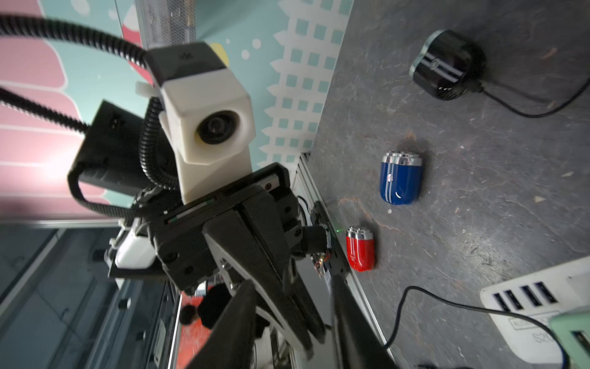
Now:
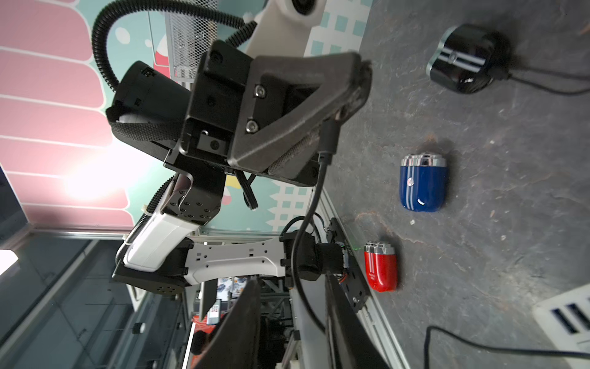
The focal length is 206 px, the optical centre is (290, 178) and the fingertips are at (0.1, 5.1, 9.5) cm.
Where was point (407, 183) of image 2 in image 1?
[387, 178]
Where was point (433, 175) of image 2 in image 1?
[410, 173]
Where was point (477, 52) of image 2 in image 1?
[456, 62]
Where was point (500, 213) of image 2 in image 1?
[463, 210]
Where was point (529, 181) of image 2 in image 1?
[488, 185]
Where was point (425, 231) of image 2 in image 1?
[400, 220]
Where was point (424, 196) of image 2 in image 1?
[401, 191]
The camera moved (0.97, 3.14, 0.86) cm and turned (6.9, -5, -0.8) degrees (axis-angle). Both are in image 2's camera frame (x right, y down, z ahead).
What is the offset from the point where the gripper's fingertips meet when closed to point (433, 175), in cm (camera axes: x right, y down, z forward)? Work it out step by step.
Match in image 1: (410, 173)
Lens distortion: small
Corrected for the turn = (410, 173) rotated by (-6.9, 5, 0.8) degrees = (436, 200)
Shift in y = 200 - 175 = 25 px
Pixels from centre = 200 - 178 = 22 px
Depth = (focal length * move down - pixels from centre * move ahead) / shift = (206 * 3.14 - 22 * 0.86) / 25 = (646.84 - 18.92) / 25 = 627.92 / 25 = 25.1 cm
Right of the camera = (x - centre x) * depth / focal length = (433 - 290) * 25.1 / 206 = 17.4 cm
Down from the camera = (y - centre y) * depth / focal length = (175 - 178) * 25.1 / 206 = -0.4 cm
From the fingertips = (right, down, depth) - fingertips = (17.4, -0.4, 25.1) - (0.1, 5.1, 9.5) = (17.3, -5.5, 15.6) cm
Between the fingers? no
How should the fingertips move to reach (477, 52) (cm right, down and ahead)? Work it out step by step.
Match in image 1: (456, 62)
Lens distortion: small
Corrected for the turn = (456, 62) rotated by (-6.9, 5, 0.8) degrees = (478, 88)
Shift in y = 88 - 52 = 36 px
Pixels from centre = 88 - 178 = -90 px
Depth = (focal length * move down - pixels from centre * move ahead) / shift = (206 * 3.14 - (-90) * 0.86) / 36 = (646.84 - (-77.4)) / 36 = 724.24 / 36 = 20.1 cm
Right of the camera ~ 18.3 cm
Down from the camera ~ -11.5 cm
From the fingertips = (right, down, depth) - fingertips = (18.3, -11.5, 20.1) - (0.1, 5.1, 9.5) = (18.2, -16.6, 10.6) cm
Between the fingers? no
